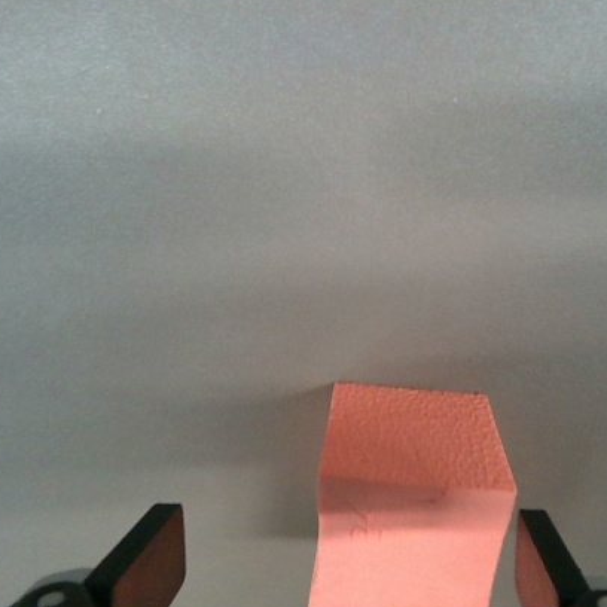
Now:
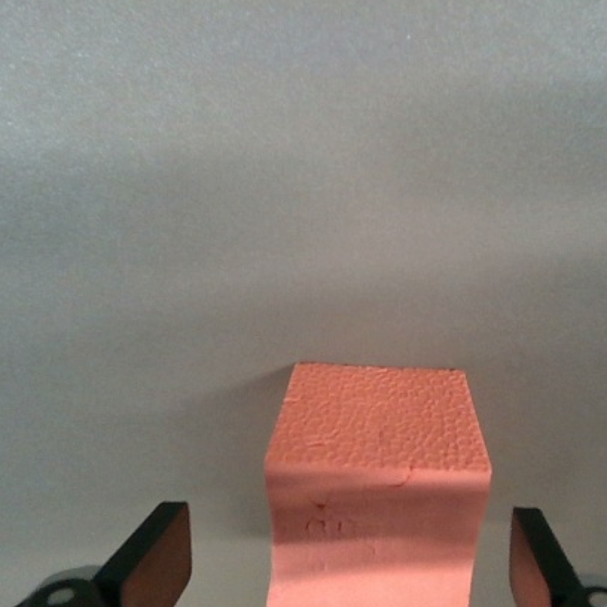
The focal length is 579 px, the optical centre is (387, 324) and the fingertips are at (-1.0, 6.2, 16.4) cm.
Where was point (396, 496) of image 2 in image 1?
[431, 509]
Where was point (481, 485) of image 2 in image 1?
[507, 503]
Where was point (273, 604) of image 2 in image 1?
[314, 601]
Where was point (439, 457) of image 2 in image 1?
[470, 477]
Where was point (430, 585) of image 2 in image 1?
[455, 588]
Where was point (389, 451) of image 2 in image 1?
[425, 469]
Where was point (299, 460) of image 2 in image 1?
[348, 475]
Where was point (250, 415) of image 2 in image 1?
[289, 427]
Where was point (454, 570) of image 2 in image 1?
[477, 575]
